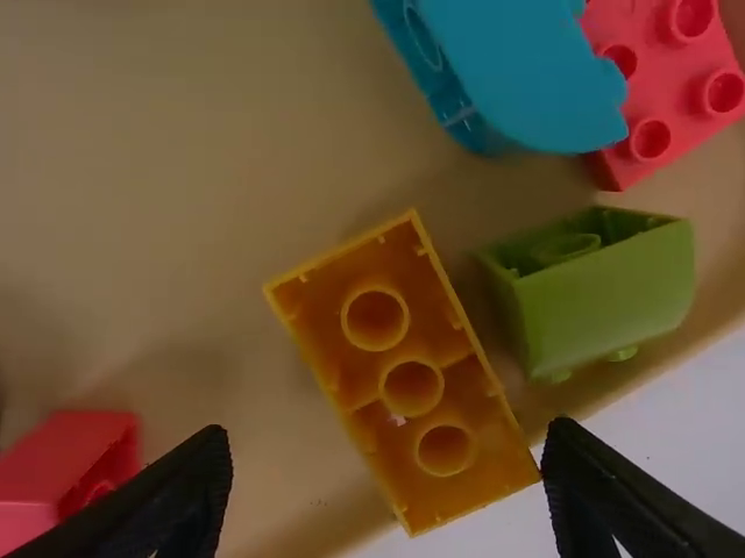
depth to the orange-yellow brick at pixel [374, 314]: 3.7 inches
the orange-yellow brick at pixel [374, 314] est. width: 1.2 inches
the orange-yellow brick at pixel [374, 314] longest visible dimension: 2.5 inches
